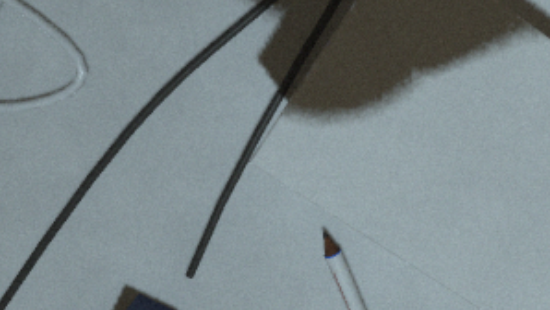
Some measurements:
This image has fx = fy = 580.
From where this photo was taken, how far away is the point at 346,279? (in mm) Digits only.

295

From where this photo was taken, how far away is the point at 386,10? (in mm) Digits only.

176

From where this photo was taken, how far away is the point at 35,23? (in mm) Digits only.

290

